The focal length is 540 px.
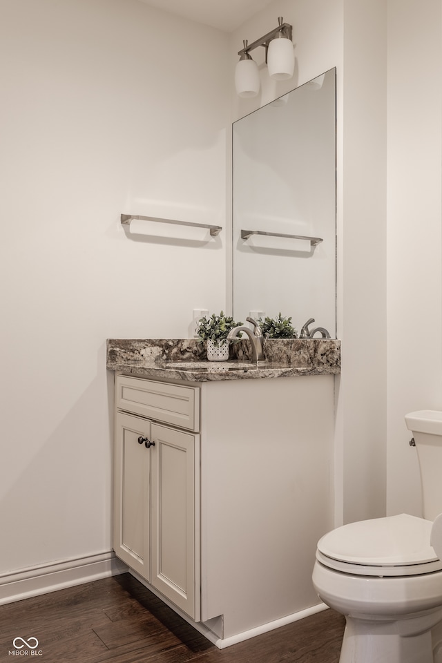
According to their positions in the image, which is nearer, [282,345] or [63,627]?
[63,627]

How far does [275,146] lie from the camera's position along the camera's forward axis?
91.5 inches

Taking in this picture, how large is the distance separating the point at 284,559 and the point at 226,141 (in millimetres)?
1865

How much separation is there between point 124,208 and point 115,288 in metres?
0.35

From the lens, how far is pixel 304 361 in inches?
81.2

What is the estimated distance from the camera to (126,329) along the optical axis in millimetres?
2309

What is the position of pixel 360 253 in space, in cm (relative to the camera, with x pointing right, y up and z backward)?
(52, 29, -202)

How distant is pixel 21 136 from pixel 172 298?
89 centimetres

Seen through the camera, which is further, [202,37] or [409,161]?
[202,37]

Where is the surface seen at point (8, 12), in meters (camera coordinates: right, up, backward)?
(-0.81, 1.21, -2.05)

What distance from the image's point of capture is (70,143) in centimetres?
218

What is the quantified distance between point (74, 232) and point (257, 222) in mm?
798

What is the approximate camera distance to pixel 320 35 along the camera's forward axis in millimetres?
2045

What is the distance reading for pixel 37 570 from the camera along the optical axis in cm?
207

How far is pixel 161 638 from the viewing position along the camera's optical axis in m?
1.74

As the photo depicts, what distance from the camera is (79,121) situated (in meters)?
2.20

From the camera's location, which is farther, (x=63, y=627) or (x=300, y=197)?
(x=300, y=197)

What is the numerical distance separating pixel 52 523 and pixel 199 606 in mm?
773

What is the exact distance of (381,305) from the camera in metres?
2.08

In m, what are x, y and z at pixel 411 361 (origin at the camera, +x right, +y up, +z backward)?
(0.71, -0.11, -2.00)

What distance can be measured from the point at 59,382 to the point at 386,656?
146cm
